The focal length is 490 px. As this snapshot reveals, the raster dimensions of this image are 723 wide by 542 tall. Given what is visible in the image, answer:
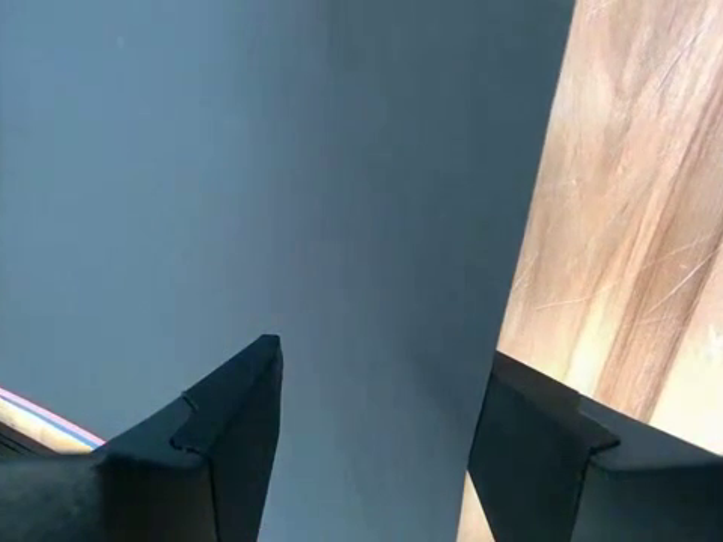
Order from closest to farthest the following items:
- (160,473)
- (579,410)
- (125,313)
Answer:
(160,473) < (579,410) < (125,313)

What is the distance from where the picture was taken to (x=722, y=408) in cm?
16.2

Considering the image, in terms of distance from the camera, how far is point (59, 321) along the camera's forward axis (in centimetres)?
23.9

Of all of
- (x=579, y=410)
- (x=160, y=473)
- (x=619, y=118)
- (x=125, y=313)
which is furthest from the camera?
(x=125, y=313)

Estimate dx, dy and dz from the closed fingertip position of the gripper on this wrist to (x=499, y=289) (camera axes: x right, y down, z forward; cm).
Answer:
(4.5, -1.4, 5.9)

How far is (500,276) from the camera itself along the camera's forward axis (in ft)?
0.551

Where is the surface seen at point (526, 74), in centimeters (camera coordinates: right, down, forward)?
(5.0, -6.1, 15.4)

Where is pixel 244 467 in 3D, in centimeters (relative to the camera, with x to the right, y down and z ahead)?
(-1.7, 2.9, 7.1)

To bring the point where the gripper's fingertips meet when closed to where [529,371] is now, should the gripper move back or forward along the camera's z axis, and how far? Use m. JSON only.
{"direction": "back", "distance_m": 0.022}

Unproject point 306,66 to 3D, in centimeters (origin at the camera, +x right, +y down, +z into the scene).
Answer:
(-2.0, -7.2, 17.1)

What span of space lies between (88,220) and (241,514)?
0.194 meters

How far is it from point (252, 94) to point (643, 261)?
0.145 m

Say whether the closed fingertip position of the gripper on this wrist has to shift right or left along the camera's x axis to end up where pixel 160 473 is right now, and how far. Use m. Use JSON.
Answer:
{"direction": "left", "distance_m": 0.019}

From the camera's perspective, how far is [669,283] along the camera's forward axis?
0.525 feet

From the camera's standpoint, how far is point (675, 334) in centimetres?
16.2

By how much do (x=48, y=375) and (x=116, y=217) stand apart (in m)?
0.108

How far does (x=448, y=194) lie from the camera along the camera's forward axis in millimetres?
168

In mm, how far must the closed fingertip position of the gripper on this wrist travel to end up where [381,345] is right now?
67

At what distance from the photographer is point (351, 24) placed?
16.4 centimetres

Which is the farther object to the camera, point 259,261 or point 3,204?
point 3,204

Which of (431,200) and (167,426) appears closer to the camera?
(167,426)

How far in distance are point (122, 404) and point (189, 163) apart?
5.11 inches

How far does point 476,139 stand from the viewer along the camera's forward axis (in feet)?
0.536

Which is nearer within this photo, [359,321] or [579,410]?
[579,410]

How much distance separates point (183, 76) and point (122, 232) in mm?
75

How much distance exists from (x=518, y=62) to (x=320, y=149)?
6.9 cm

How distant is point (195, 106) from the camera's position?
18.8 centimetres
